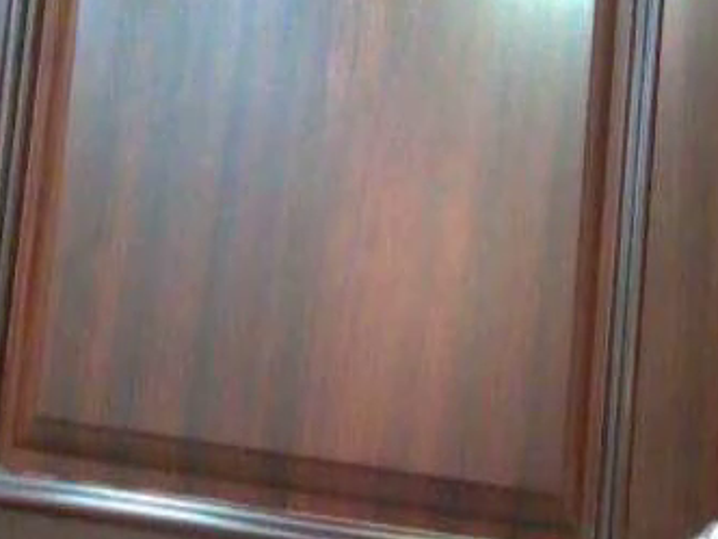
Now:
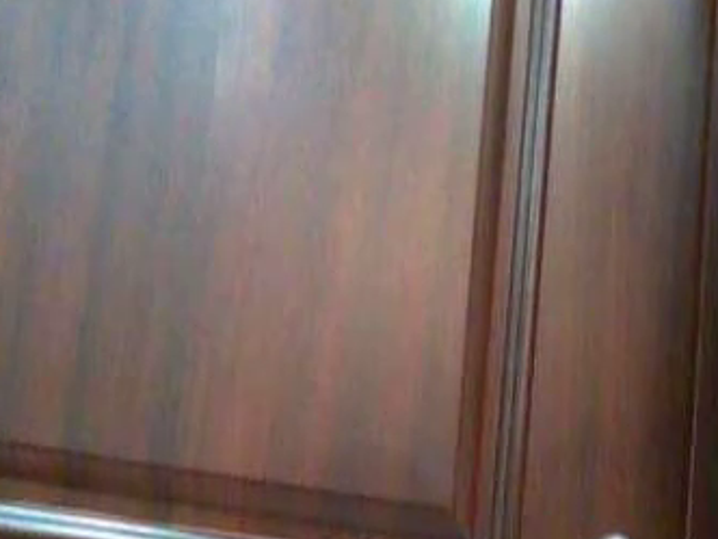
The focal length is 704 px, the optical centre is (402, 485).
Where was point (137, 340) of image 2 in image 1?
[254, 333]
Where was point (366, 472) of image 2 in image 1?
[475, 461]
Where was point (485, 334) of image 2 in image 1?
[590, 326]
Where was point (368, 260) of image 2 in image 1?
[476, 255]
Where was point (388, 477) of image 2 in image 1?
[496, 465]
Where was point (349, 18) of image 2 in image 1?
[455, 19]
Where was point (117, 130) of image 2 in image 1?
[234, 131]
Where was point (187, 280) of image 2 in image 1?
[301, 275]
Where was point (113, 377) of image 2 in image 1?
[231, 369]
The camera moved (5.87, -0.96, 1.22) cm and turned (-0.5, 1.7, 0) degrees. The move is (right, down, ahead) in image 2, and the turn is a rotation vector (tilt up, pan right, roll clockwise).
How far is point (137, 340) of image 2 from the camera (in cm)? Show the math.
Same point in image 1: (254, 333)
Lens distortion: small, but non-square pixels can throw off triangulation
Depth by eye ≈ 45.1 cm
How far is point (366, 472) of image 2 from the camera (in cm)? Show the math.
Same point in image 1: (475, 461)
Lens distortion: small
With the camera's turn undone = (475, 461) rotated by (0.5, -1.7, 0) degrees = (454, 455)
Shift in x = 454 − 366 = 88 px
Pixels from centre = 454 − 402 = 52 px
Depth = (focal length × move right − pixels from centre × move ahead) ÷ shift = (704 × 5.87 − 52 × 1.22) ÷ 88 = (4132.48 − 63.44) ÷ 88 = 4069.04 ÷ 88 = 46.2 cm
